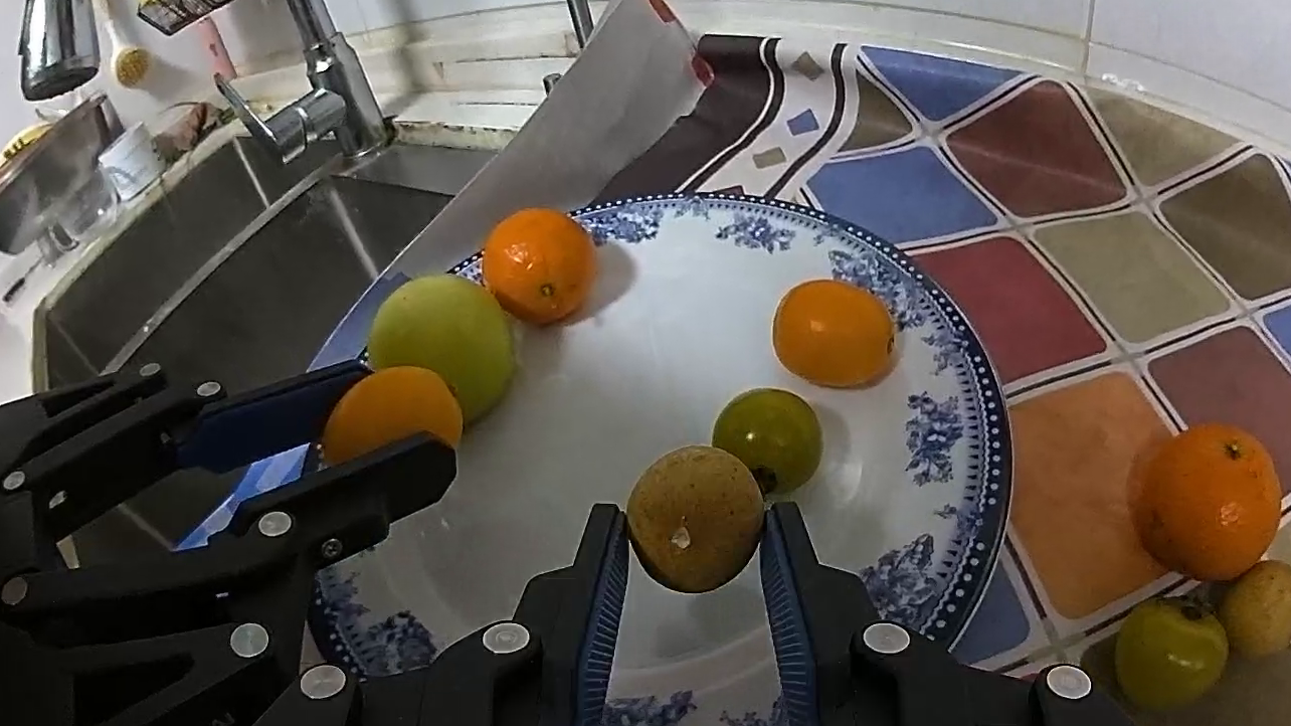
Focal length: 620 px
Q1. Putting the brown fruit at pixel x=693, y=513 and the yellow-green fruit at pixel x=441, y=322 in a lunchbox without changing their sideways order in the image, on which side does the brown fruit at pixel x=693, y=513 end up: left or right?
A1. Right.

Q2. If this photo were rotated 180 degrees, which would then sit nearer the bottom edge, the brown fruit at pixel x=693, y=513 or the yellow-green fruit at pixel x=441, y=322?
A2. The yellow-green fruit.

Q3. Would the yellow-green fruit at pixel x=441, y=322 need a longer hook than the brown fruit at pixel x=693, y=513 to pull it in to the camera?
A3. Yes.

Q4. Where would you grab the plate at pixel x=905, y=504, its left or right side, to pull it out toward the nearest side edge of the image?
A4. Right.

Q5. Once the picture is rotated 180 degrees, which would have the larger top-origin y pixel value, the brown fruit at pixel x=693, y=513 or the yellow-green fruit at pixel x=441, y=322?
A5. The yellow-green fruit.

Q6. If someone meant to list the yellow-green fruit at pixel x=441, y=322 and the brown fruit at pixel x=693, y=513 from left to right but mistakenly went right to left, which would they name first, the yellow-green fruit at pixel x=441, y=322 or the brown fruit at pixel x=693, y=513?
A6. The brown fruit.

